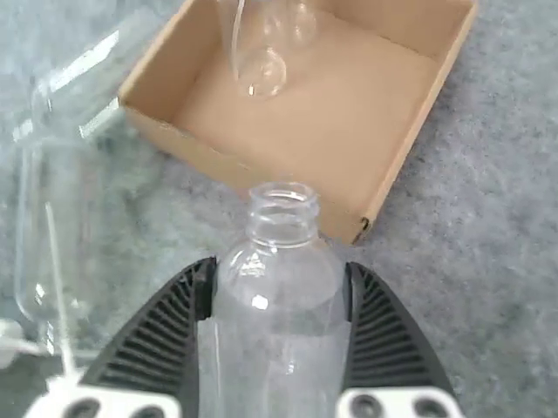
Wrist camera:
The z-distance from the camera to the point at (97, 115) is 0.273 m.
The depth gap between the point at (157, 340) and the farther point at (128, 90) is 0.124 m.
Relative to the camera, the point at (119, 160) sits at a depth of 0.262 m.
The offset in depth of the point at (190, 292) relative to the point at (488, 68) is -0.180 m.
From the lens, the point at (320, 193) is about 0.255 m away.
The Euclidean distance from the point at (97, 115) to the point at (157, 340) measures 0.228 m.
